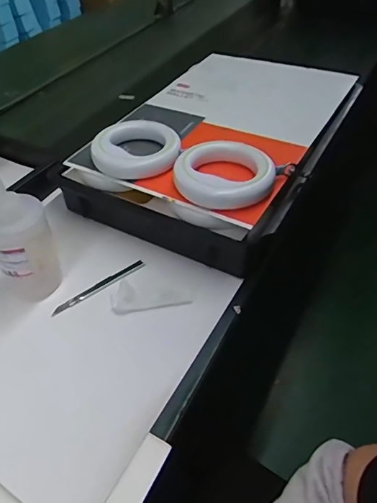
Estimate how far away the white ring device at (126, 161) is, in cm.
62.0
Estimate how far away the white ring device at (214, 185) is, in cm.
55.6
